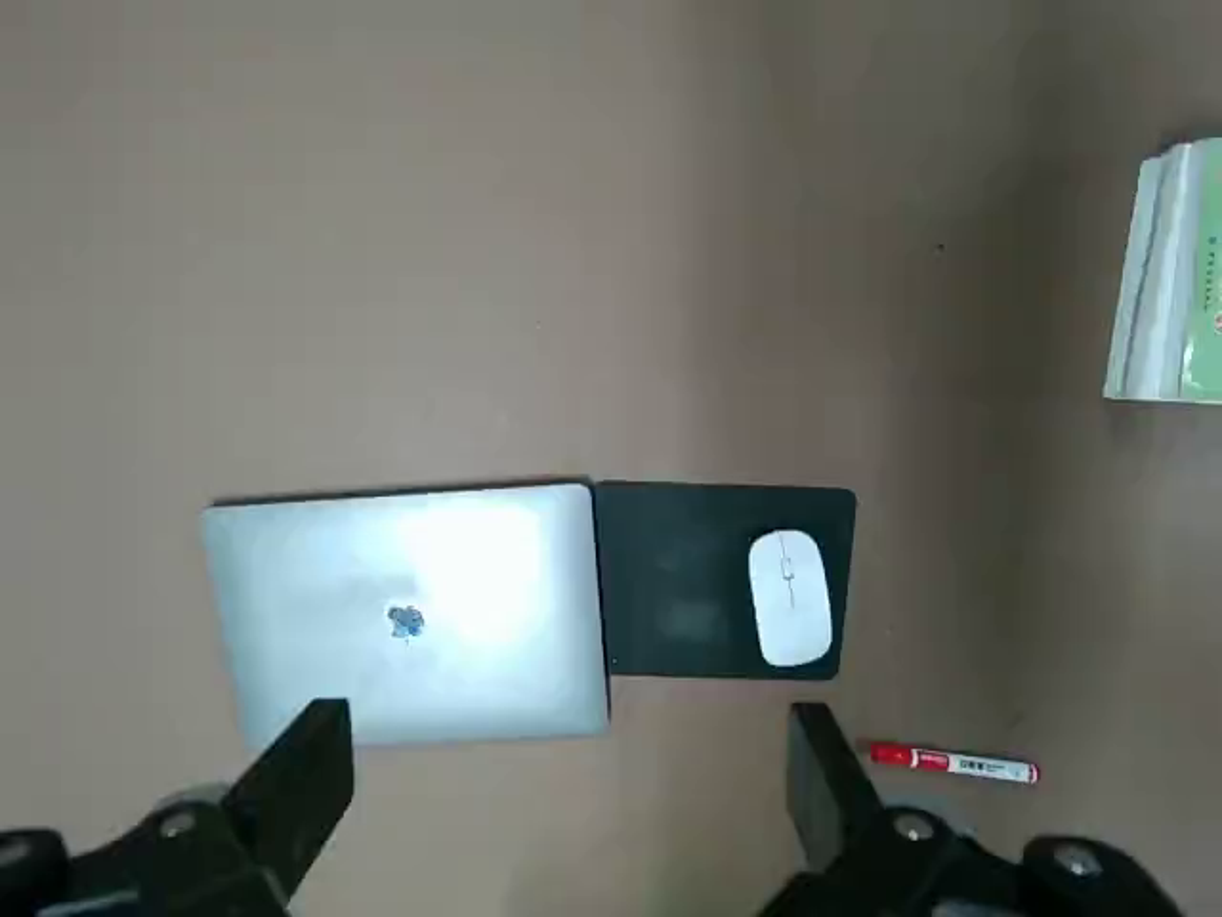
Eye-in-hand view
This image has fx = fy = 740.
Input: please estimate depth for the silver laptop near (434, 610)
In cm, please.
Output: About 59 cm
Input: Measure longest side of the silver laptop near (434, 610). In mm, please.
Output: About 303 mm
